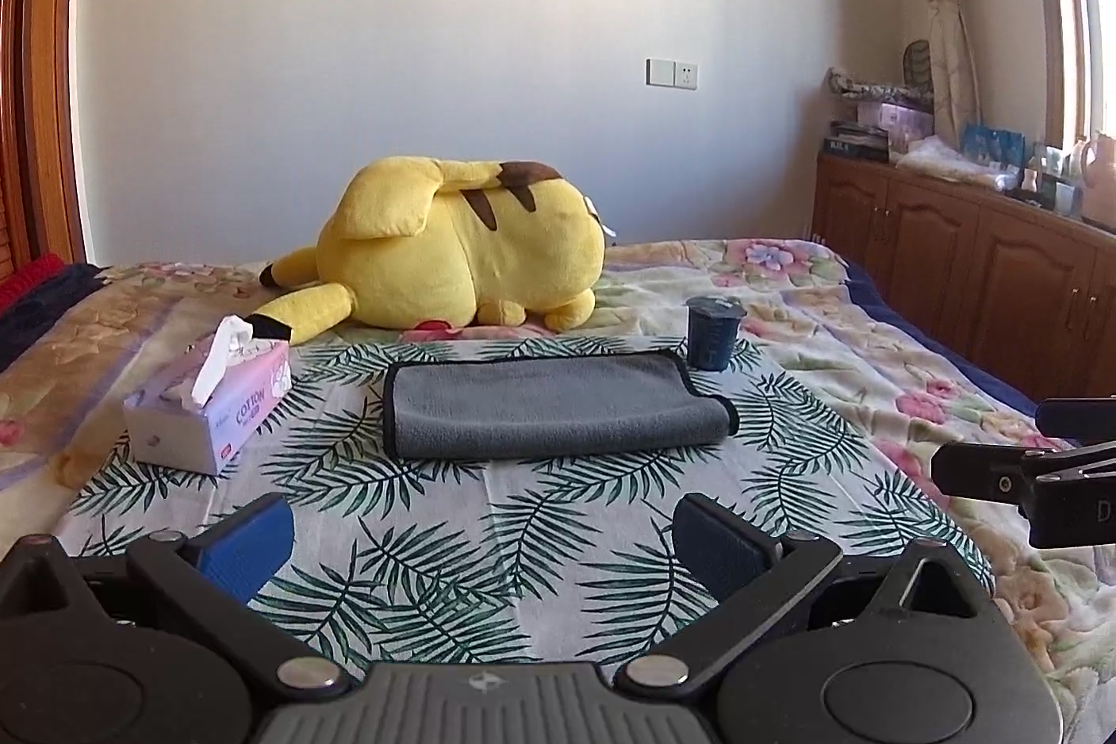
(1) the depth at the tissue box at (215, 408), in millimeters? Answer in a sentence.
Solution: The tissue box at (215, 408) lies at roughly 402 mm from the camera.
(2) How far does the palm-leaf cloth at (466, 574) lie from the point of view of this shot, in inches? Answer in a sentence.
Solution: The camera sees the palm-leaf cloth at (466, 574) at a depth of 13.1 in.
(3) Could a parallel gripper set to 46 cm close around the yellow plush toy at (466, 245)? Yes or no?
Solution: yes
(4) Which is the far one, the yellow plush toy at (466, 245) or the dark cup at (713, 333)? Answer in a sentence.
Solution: Of the yellow plush toy at (466, 245) and the dark cup at (713, 333), the one sitting further away is the yellow plush toy.
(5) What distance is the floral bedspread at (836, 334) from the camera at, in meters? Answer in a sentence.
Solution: The estimated depth of the floral bedspread at (836, 334) from the camera is 0.764 m.
